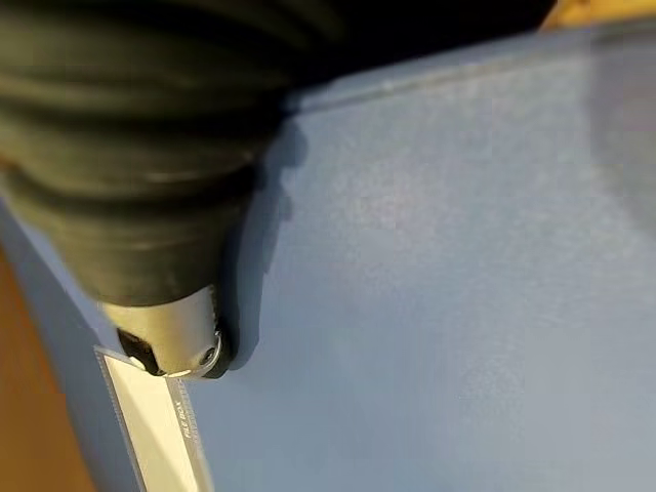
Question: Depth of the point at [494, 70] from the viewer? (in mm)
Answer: 66 millimetres.

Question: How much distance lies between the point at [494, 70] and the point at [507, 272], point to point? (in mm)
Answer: 45 millimetres.

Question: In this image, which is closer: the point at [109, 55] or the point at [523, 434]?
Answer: The point at [109, 55].

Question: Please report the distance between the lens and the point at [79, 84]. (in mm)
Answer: 74 millimetres.

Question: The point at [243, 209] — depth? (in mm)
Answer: 98 millimetres.

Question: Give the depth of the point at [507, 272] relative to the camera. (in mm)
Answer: 78 millimetres.

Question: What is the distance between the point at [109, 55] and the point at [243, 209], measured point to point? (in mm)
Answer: 46 millimetres.

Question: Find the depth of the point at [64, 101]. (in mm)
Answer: 77 millimetres.

